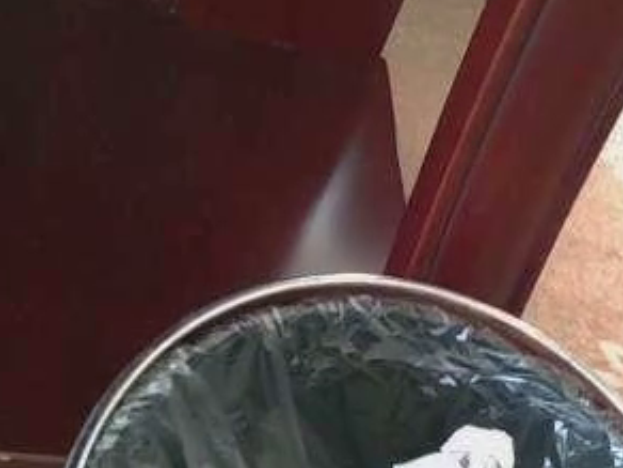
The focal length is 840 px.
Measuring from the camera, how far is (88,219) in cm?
56.0

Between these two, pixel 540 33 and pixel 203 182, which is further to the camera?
pixel 203 182

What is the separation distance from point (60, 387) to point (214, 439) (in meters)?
0.192

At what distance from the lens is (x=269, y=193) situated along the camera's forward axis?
0.626m

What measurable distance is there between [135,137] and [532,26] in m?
0.348

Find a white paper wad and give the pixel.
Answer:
(464, 460)

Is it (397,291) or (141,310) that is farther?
(141,310)

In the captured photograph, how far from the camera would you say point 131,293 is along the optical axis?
532mm

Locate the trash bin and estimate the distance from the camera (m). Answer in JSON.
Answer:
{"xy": [184, 379], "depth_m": 0.294}

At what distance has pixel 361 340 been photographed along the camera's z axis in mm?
339

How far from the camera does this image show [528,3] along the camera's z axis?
0.342 m

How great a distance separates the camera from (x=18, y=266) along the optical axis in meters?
0.520

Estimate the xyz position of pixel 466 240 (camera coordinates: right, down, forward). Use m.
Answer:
(0.076, 0.003, 0.409)

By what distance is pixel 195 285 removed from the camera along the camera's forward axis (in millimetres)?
551

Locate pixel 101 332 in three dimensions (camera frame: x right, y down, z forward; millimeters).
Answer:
(-122, 59, 507)

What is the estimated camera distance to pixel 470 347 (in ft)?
1.136

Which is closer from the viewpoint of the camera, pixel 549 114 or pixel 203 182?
pixel 549 114

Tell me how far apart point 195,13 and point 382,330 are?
0.451m

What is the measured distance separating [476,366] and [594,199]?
0.653 meters
